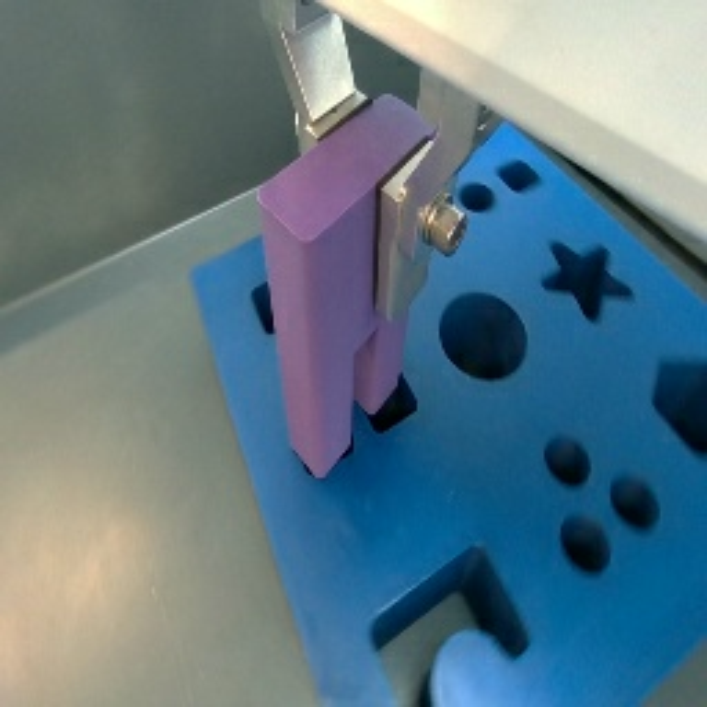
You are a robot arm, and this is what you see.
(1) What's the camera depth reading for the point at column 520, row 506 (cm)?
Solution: 17.3 cm
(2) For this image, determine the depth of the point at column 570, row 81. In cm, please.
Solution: 6.3 cm
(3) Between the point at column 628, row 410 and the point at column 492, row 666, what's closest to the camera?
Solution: The point at column 492, row 666
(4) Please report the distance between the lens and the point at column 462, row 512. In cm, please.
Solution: 17.3 cm
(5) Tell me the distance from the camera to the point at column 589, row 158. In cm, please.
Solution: 6.6 cm
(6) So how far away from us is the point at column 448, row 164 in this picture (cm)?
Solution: 11.3 cm
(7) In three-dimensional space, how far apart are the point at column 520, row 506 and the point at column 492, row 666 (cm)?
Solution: 4.8 cm
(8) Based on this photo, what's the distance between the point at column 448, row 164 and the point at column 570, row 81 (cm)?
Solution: 5.1 cm
